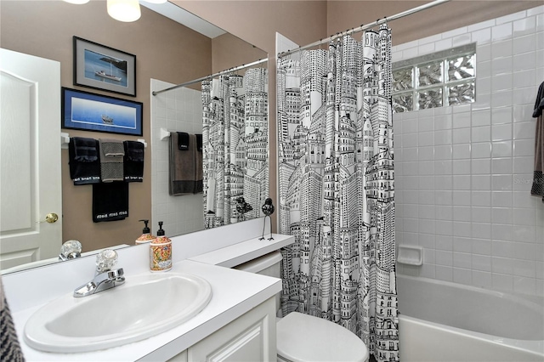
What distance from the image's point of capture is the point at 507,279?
1955mm

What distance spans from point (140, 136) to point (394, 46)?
2.15m

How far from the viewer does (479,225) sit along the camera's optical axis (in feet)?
6.68

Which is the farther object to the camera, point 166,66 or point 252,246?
point 252,246

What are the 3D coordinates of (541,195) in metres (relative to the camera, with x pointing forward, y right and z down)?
(1.74, 1.61, 0.09)

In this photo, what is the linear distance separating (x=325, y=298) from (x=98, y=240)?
131 centimetres

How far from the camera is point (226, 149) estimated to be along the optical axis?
1645 millimetres

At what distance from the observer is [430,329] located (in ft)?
4.91

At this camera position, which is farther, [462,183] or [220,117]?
[462,183]

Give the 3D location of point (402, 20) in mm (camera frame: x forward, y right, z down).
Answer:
(2328, 1045, -1283)

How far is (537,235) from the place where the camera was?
187cm

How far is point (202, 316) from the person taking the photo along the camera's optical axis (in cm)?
79

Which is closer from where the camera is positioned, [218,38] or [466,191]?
[218,38]

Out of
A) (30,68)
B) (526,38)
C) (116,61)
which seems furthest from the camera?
(526,38)

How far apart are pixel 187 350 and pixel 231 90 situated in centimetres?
134

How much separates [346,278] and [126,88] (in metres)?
1.48

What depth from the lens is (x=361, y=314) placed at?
1.67 meters

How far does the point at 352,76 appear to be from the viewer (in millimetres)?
1744

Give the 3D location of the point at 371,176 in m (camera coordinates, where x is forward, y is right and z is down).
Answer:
(1.66, 0.56, -0.03)

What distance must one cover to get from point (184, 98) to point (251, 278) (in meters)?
0.88

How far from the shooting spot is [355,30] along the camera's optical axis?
1.71 metres

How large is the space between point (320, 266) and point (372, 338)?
488 mm

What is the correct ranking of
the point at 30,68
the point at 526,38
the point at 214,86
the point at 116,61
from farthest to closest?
1. the point at 526,38
2. the point at 214,86
3. the point at 116,61
4. the point at 30,68
